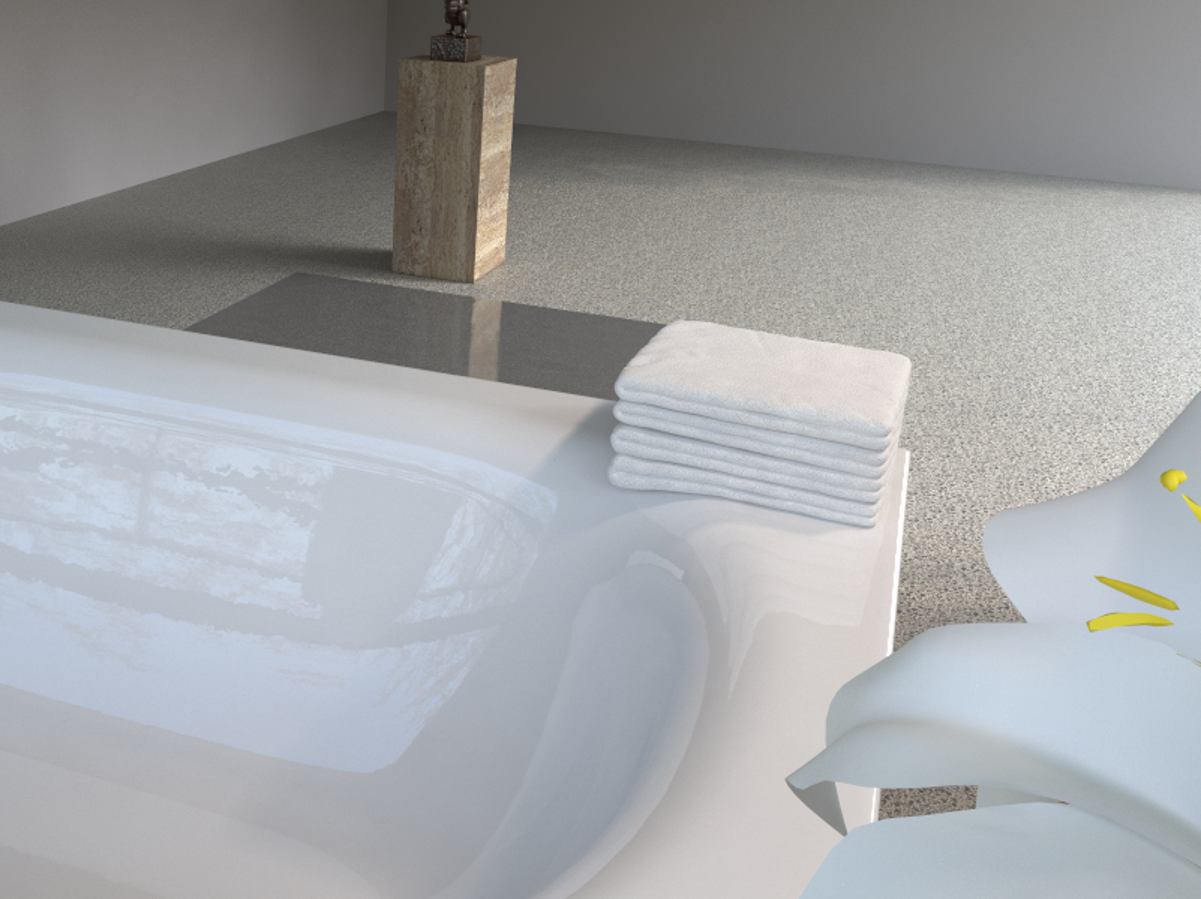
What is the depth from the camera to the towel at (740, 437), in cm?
165.4
